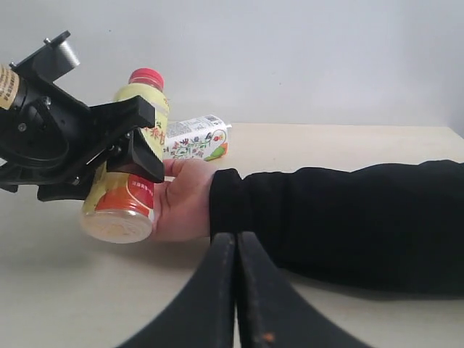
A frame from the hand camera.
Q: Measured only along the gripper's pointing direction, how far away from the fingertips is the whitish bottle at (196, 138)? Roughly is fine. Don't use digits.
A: Thirty-nine centimetres
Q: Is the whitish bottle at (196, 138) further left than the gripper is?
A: Yes
